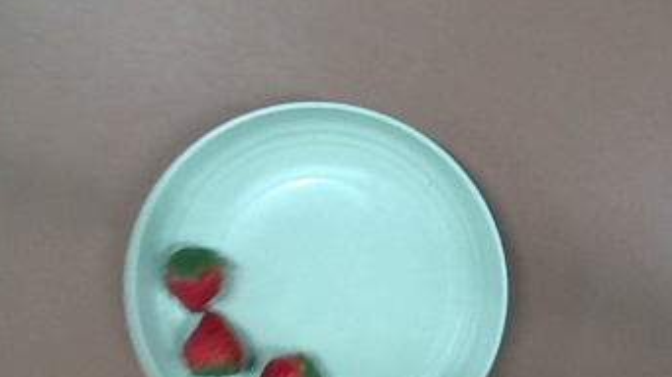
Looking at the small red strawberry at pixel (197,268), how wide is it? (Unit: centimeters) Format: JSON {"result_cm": 3.0}
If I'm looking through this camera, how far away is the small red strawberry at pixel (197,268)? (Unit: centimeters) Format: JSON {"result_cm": 39.6}
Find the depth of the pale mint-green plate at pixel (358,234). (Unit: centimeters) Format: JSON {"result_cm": 41.6}
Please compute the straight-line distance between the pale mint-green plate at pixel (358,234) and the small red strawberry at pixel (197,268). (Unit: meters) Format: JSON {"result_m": 0.087}
